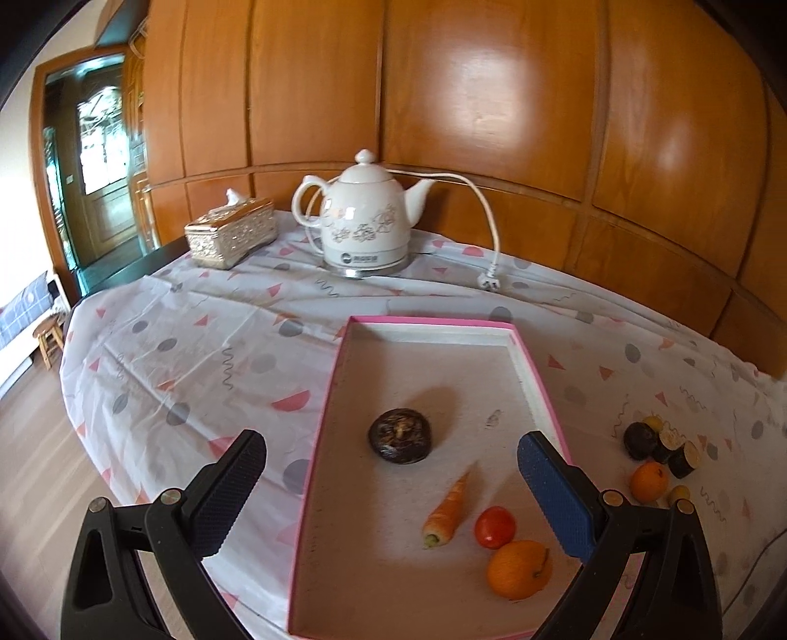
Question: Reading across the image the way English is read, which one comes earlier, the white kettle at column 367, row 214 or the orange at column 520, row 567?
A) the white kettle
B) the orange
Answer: A

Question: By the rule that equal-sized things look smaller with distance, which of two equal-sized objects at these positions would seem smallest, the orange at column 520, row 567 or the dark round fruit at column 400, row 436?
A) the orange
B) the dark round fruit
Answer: B

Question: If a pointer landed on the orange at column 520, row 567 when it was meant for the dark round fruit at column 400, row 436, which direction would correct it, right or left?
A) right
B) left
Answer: B

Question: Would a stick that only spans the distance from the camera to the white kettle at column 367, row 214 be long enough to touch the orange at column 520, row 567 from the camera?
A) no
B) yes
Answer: B

